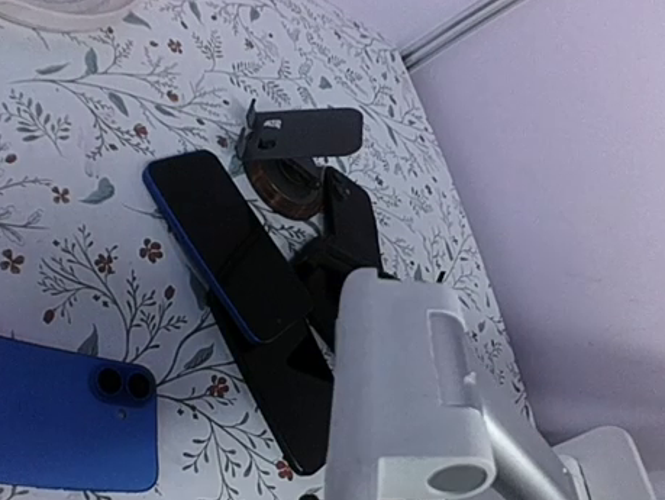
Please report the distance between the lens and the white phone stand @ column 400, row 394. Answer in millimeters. 80 mm
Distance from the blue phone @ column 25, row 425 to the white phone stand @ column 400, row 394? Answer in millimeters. 205 mm
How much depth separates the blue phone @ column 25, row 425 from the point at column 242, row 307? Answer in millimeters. 118 mm
